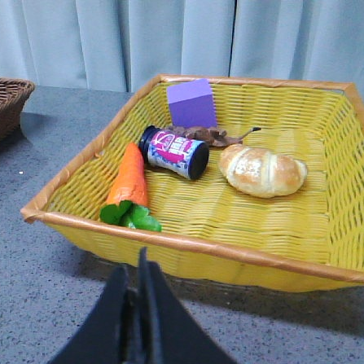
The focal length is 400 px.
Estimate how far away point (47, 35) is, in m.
0.791
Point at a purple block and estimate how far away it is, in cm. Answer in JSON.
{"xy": [189, 102], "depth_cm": 53.5}
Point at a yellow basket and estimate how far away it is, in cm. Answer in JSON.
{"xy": [212, 244], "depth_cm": 28.6}
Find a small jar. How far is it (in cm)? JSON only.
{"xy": [174, 152], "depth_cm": 47.4}
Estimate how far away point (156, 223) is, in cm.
37.1
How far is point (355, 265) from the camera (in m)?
0.311
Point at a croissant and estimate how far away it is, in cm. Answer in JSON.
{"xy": [261, 171], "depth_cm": 42.3}
